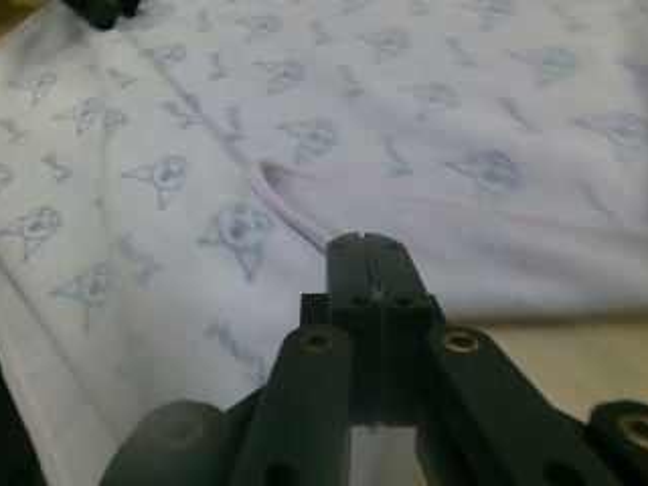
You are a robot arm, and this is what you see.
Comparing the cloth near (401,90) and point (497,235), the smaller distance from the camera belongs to point (497,235).
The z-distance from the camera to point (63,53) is 0.282 m.
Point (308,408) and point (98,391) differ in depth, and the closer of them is point (308,408).
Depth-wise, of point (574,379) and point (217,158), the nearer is point (574,379).
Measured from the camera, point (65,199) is 0.205 m away.
